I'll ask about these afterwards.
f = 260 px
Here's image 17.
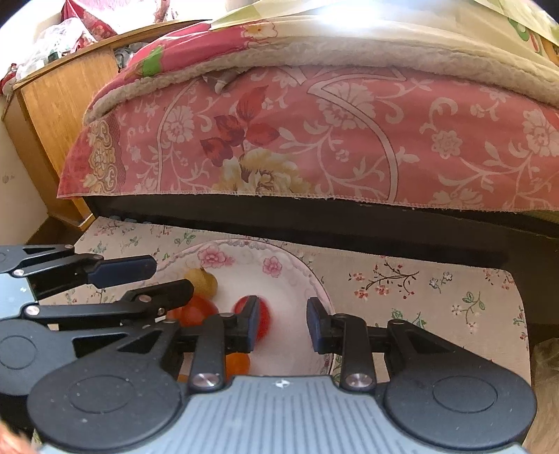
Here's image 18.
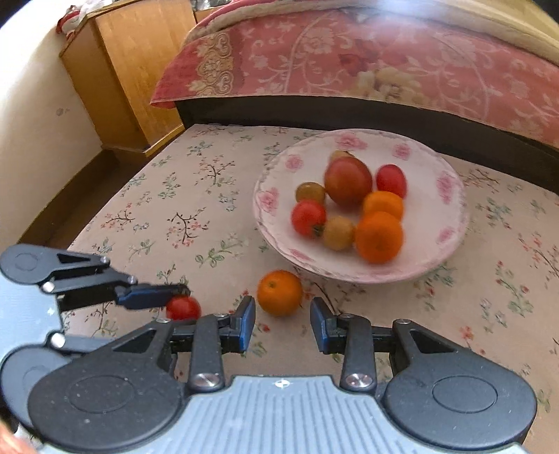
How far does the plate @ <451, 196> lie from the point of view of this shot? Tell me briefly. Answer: Somewhere near 18.1 cm.
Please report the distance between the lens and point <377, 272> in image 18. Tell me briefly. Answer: 16.2 cm.
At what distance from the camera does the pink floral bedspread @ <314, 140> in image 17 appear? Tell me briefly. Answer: Close to 18.9 cm.
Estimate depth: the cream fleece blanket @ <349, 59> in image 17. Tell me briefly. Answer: Somewhere near 14.9 cm.
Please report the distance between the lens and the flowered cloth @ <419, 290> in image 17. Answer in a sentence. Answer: That's 18.9 cm.
